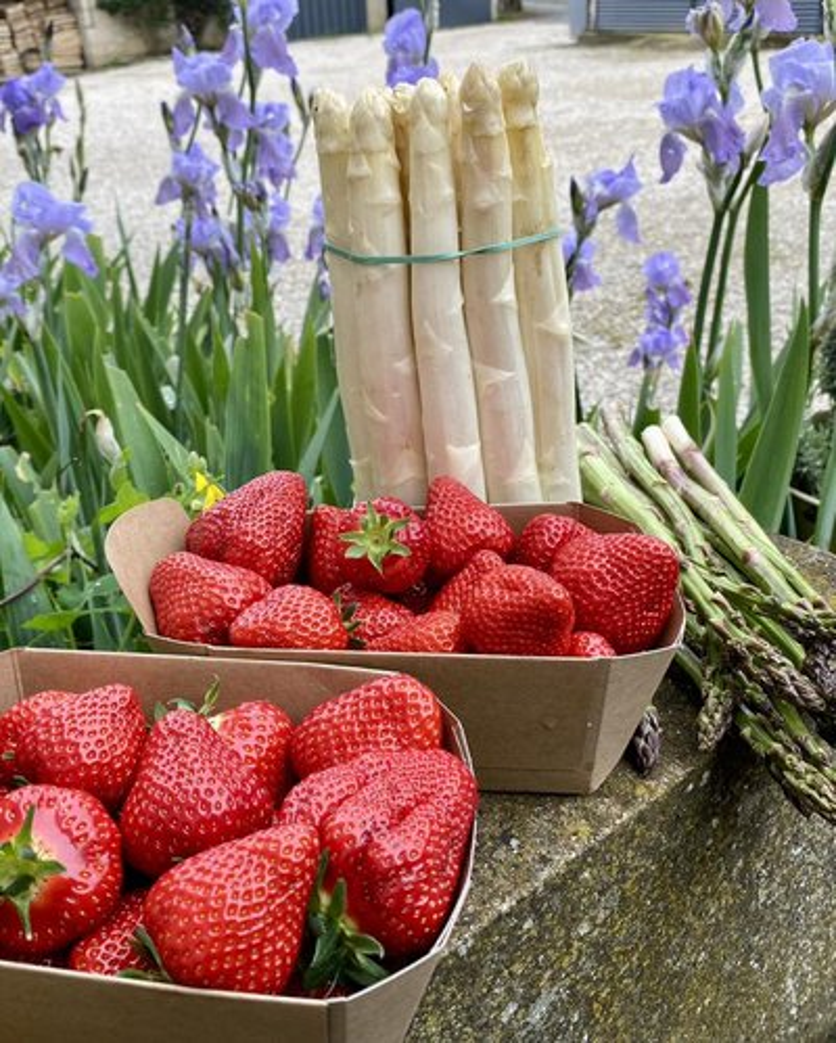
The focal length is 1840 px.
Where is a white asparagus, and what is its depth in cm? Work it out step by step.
Position in the image: (494, 299)
Opposite edges: (477, 65), (511, 500)
Size in pixels = sqrt((511 - 477)^2 + (500 - 65)^2) = 436 px
Real size ≈ 16.8 cm
Distance from the camera = focal length * real size / size in pixels = 1840 * 16.8 / 436 = 70.9 cm
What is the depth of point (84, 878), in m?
0.512
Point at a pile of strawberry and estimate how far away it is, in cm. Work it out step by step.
Position in the image: (410, 577)
Opposite edges: (155, 569), (674, 590)
Size in pixels = sqrt((674 - 155)^2 + (590 - 569)^2) = 519 px
Real size ≈ 17.7 cm
Distance from the camera = focal length * real size / size in pixels = 1840 * 17.7 / 519 = 62.8 cm
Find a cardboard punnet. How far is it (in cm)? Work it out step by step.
Position in the image: (477, 688)
Opposite edges: (105, 550), (636, 722)
Size in pixels = sqrt((636 - 105)^2 + (722 - 550)^2) = 558 px
Real size ≈ 18.4 cm
Distance from the camera = focal length * real size / size in pixels = 1840 * 18.4 / 558 = 60.7 cm
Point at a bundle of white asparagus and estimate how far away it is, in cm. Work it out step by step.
Position in the image: (460, 306)
Opposite edges: (423, 80), (477, 494)
Size in pixels = sqrt((477 - 423)^2 + (494 - 80)^2) = 418 px
Real size ≈ 16.0 cm
Distance from the camera = focal length * real size / size in pixels = 1840 * 16.0 / 418 = 70.4 cm
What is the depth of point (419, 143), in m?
0.675
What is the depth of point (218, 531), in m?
0.653
